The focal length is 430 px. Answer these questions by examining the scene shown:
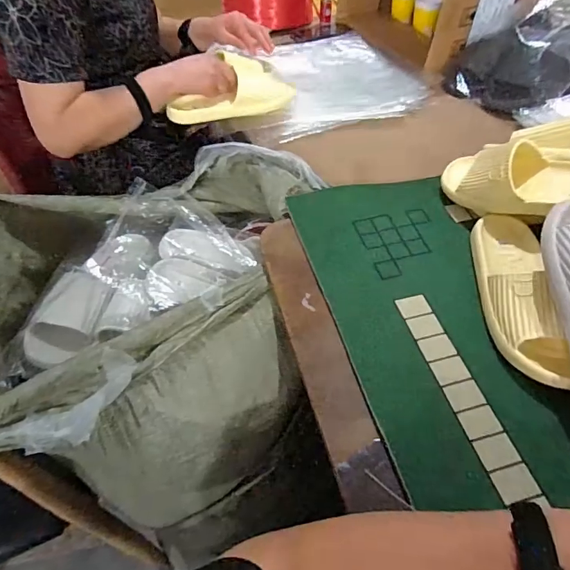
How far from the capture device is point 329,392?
1.572ft

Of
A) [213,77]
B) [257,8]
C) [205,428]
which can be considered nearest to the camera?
[205,428]

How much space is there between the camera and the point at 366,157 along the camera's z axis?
2.712ft

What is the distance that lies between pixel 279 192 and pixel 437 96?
1.388 feet

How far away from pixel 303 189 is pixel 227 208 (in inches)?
7.57

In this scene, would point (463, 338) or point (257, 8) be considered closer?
point (463, 338)

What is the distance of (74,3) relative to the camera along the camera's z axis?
2.202 ft

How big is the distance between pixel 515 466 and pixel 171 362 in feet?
1.278

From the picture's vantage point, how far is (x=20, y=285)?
64.6cm

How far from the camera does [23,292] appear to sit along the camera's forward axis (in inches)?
25.56

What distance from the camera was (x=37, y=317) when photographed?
1.898ft

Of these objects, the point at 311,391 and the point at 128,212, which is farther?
the point at 128,212

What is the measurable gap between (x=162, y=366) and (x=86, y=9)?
597mm

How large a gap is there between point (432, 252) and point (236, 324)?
0.288 m

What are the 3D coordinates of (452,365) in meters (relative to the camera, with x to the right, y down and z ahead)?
(0.190, 0.092, 0.486)

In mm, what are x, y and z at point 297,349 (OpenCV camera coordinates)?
(15, 76, 510)

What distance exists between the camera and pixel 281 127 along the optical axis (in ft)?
2.664

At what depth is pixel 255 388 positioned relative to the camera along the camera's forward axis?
0.544 m

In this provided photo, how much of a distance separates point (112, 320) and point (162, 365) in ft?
0.337

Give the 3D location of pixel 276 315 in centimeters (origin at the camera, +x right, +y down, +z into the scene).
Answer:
(-1.2, 4.0, 56.7)

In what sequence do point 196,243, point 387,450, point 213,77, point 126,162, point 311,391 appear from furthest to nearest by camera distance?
point 126,162 > point 213,77 > point 196,243 > point 311,391 > point 387,450

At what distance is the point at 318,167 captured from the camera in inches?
31.75

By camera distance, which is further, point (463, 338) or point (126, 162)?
point (126, 162)
